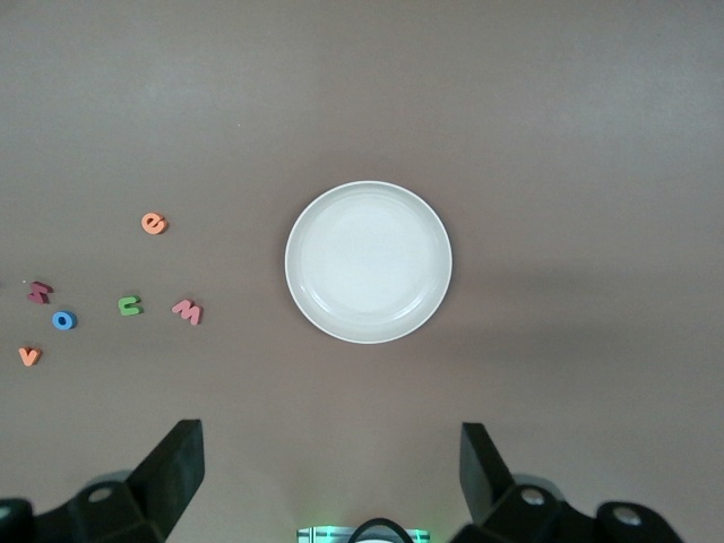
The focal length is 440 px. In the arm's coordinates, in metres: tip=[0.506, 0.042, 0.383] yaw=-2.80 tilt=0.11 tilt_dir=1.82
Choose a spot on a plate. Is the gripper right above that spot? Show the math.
Plate: pixel (368, 260)
Where the gripper would land: (355, 253)
Offset right in the image ≈ 0.016 m
Offset up in the image ≈ -0.010 m
Image right, in the arm's axes = (cos(yaw), sin(yaw)) = (cos(-2.80), sin(-2.80)) = (-0.942, -0.335)
Image up, in the arm's axes = (-sin(yaw), cos(yaw)) = (0.335, -0.942)
Move = offset right * image right + offset up * image up = 0.016 * (-0.942, -0.335) + (-0.010) * (0.335, -0.942) = (-0.018, 0.004) m
Target = tip + move = (0.506, 0.042) + (-0.018, 0.004) = (0.488, 0.046) m
Distance to move = sqrt((-0.018)^2 + 0.004^2) = 0.018 m
Lined up (within 0.02 m)? 0.018 < 0.02, so yes
